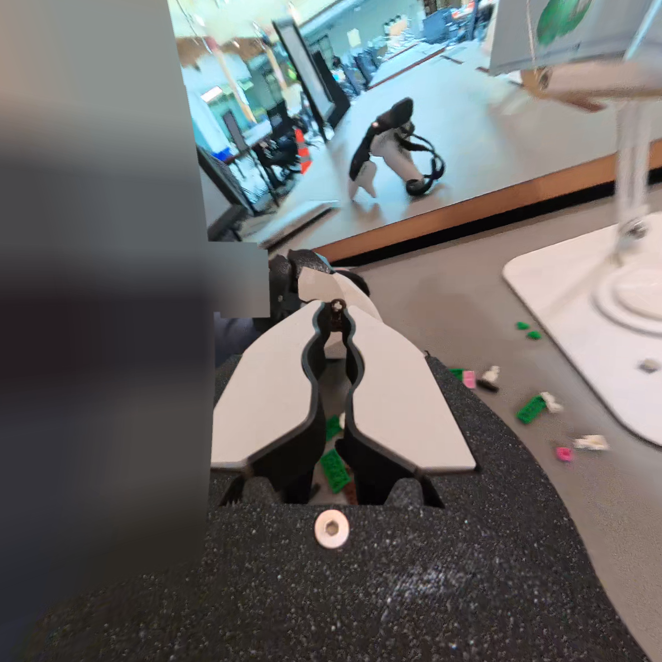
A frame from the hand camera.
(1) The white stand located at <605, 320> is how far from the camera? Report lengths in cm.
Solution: around 23.1 cm
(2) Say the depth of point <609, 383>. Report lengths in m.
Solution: around 0.198 m
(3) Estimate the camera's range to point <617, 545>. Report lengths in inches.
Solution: around 5.9 in
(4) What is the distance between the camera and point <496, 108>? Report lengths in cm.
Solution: around 59.4 cm
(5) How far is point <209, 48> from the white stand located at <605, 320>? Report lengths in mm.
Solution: around 6295 mm
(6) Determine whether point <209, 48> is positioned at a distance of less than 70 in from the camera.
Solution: no
